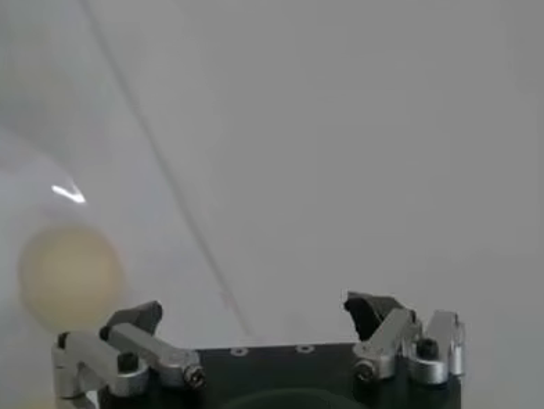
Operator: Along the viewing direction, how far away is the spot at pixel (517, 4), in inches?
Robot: 16.6 inches
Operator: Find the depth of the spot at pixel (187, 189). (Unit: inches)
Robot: 22.5 inches
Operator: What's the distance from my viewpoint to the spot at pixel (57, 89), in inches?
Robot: 19.0 inches
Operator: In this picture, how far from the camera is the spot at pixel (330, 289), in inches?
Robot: 21.0 inches
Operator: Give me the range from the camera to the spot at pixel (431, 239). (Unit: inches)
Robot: 19.1 inches
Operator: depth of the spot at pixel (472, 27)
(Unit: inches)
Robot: 17.2 inches
